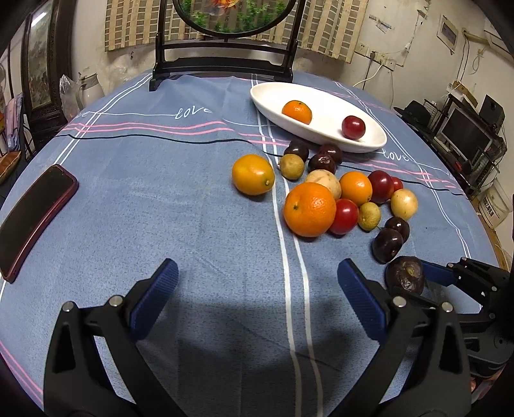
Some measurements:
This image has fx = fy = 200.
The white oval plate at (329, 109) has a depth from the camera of 36.9 cm.
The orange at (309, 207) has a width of 4.2 cm.
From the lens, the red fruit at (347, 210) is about 15.5 cm away.
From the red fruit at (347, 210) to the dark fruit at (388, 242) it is 5.1 cm.
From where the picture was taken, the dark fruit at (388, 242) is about 14.6 cm away.
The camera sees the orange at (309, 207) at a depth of 14.3 cm.
